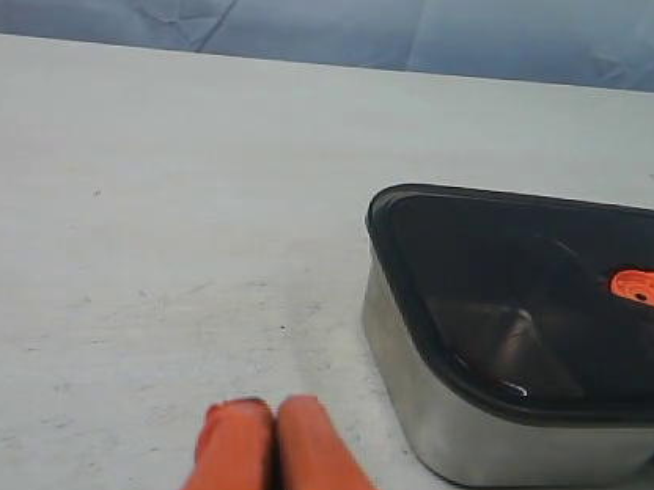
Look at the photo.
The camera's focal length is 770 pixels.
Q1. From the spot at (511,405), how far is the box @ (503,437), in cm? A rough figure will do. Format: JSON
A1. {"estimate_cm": 2}

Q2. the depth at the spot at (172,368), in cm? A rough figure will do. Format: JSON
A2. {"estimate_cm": 35}

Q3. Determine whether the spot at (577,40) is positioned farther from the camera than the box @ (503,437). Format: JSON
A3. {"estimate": true}

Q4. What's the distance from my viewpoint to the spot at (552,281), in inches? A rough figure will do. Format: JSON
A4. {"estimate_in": 14}

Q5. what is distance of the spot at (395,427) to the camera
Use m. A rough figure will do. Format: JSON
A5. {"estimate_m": 0.35}

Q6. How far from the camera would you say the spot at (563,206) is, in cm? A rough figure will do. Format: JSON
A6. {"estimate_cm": 43}

